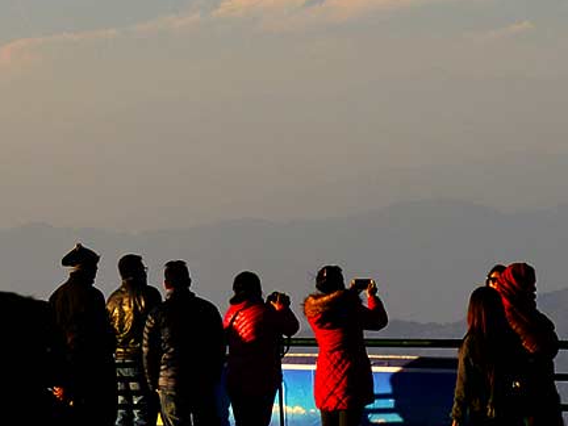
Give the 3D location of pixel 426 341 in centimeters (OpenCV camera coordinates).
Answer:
(126, 113, 2202)

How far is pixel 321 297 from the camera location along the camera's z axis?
61.4ft

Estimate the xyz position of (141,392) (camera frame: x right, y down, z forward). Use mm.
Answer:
(-1160, 1460, 20448)

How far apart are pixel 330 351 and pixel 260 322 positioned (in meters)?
1.36

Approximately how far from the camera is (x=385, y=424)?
21.2 meters

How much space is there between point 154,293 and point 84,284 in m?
1.21

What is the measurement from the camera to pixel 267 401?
791 inches

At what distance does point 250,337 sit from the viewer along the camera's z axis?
19845mm

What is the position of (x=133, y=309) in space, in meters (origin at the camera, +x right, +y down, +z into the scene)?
(-1.16, 0.75, 19.39)

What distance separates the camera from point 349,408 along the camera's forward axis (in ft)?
60.8

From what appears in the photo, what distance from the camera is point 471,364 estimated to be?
15.8 m

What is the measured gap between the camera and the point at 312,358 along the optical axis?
71.1 ft

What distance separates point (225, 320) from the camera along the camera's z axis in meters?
20.2

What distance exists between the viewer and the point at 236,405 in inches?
787
